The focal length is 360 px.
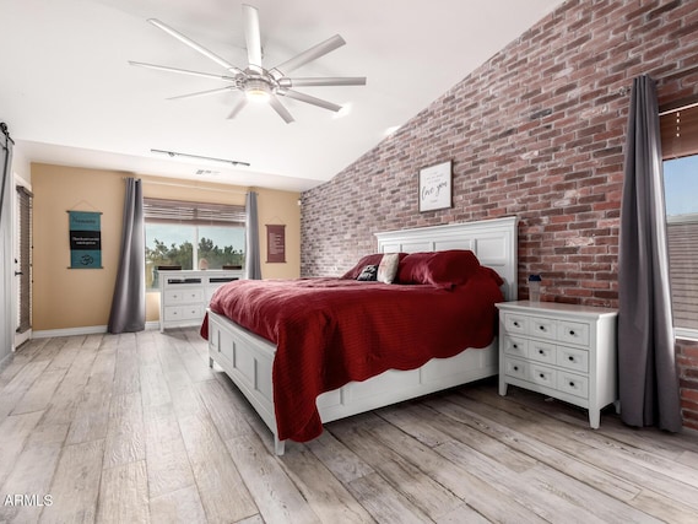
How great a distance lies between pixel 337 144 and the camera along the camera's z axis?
4814 millimetres

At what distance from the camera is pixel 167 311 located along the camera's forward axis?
5.29m

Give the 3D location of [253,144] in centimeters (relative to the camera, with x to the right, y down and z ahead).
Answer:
(-121, -149, 461)

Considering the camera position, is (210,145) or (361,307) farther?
(210,145)

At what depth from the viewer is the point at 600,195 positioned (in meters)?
2.53

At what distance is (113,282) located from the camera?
5.37m

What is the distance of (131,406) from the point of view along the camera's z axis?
2.57 meters

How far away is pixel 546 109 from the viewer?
2867 mm

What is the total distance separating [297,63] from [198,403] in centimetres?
247

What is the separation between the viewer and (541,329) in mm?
2411

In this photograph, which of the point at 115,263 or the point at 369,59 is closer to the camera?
the point at 369,59

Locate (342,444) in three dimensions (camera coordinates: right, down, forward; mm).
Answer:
(-32, 1018, 2013)

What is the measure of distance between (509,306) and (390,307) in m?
0.96

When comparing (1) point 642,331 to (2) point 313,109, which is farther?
(2) point 313,109

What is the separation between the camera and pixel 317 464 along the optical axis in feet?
5.98

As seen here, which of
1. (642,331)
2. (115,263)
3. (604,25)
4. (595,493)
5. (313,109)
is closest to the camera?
(595,493)

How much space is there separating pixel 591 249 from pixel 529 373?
1.01 meters

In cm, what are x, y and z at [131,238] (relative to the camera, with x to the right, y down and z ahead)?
(-314, -34, 533)

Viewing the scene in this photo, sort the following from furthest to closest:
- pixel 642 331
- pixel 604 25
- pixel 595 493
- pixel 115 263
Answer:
pixel 115 263 > pixel 604 25 > pixel 642 331 > pixel 595 493

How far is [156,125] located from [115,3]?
1634 mm

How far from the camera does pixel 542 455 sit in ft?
6.07

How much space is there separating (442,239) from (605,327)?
5.88 feet

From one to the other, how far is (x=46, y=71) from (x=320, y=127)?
2519 mm
